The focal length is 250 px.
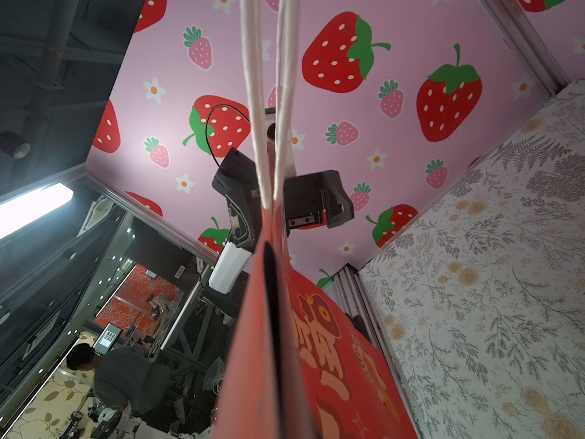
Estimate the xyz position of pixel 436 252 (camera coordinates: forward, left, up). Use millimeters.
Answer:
(694, -375, -81)

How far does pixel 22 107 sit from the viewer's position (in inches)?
74.27

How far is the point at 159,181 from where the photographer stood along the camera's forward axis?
777 mm

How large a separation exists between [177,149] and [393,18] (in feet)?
2.199

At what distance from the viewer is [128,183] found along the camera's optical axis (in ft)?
2.542

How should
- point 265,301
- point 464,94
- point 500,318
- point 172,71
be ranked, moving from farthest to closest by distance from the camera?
point 464,94 > point 172,71 > point 500,318 > point 265,301

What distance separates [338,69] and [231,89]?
0.297m

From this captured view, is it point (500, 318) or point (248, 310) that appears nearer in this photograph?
point (248, 310)

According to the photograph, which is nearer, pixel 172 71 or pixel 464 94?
pixel 172 71

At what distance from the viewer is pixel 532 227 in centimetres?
55.2

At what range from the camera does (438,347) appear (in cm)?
56.0

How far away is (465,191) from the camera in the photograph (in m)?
0.730

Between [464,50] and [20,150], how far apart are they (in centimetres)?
293.1

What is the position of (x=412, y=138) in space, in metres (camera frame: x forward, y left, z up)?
(0.762, -0.348, 0.225)

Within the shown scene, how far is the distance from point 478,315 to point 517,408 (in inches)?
5.75

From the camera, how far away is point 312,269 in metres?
0.962

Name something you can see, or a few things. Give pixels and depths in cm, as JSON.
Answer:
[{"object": "bag", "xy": [265, 342], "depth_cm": 5.8}]

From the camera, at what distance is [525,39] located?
0.651m
